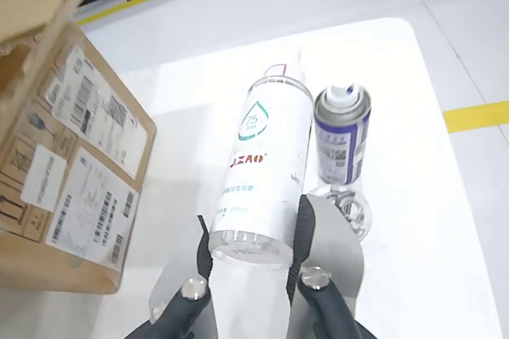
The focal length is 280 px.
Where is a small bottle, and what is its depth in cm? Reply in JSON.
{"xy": [254, 223], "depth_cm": 10.8}
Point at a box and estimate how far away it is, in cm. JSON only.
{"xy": [26, 143], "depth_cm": 21.3}
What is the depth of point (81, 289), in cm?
27.5
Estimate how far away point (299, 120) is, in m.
0.131
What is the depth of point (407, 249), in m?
0.248
